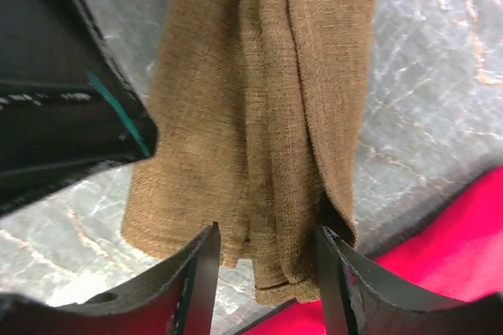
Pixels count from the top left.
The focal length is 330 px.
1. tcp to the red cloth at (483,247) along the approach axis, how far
The red cloth at (483,247) is 0.7 cm ahead.
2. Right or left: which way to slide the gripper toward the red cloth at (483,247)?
The answer is right.
